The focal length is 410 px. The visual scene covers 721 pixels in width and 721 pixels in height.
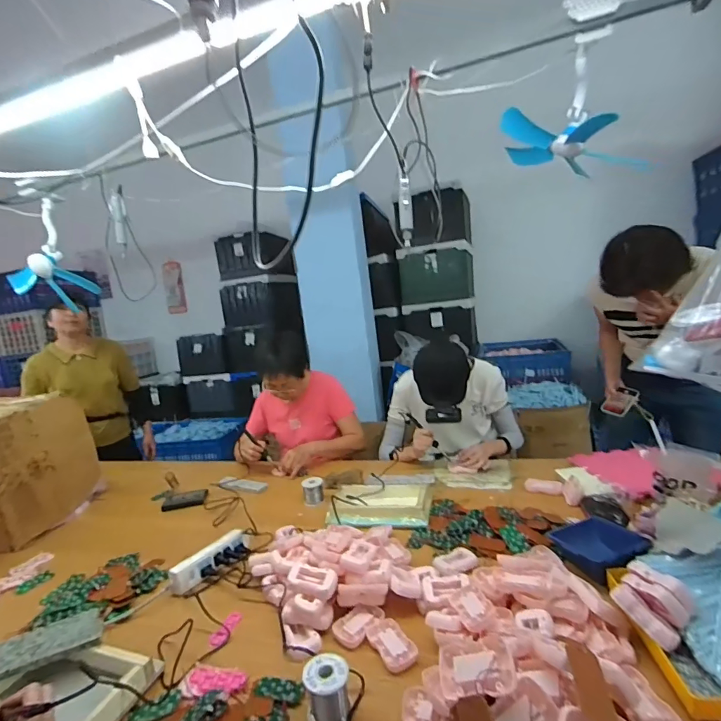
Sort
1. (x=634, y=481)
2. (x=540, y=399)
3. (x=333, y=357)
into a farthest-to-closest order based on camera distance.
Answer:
1. (x=333, y=357)
2. (x=540, y=399)
3. (x=634, y=481)

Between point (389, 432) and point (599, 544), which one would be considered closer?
point (599, 544)

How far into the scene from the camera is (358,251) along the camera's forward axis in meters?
2.819

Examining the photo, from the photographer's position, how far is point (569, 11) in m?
0.916

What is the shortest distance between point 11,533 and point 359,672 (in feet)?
3.354

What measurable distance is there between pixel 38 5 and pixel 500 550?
5.909 ft

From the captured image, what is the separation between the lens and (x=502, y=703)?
1.503ft

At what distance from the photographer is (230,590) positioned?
0.819 meters

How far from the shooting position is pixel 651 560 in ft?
2.337

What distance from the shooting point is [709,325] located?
745 mm

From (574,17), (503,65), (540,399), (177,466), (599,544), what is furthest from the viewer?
(540,399)

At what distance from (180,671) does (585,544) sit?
0.749 m

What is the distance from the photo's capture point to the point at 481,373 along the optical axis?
1.452 metres

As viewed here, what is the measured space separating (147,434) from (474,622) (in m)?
1.911

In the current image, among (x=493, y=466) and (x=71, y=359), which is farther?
(x=71, y=359)

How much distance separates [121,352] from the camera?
1.829 m

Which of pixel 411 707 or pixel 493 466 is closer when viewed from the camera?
pixel 411 707

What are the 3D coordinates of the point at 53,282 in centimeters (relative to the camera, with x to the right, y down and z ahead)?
(-112.6, -28.4, 145.5)

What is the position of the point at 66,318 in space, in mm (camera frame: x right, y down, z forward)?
(-1291, -184, 1747)

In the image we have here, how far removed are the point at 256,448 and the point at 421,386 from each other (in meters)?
0.595

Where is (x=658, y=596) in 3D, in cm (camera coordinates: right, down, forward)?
(43.3, 34.5, 62.2)

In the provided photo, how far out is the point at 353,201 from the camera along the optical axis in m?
2.762

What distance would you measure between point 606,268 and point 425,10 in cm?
91.3
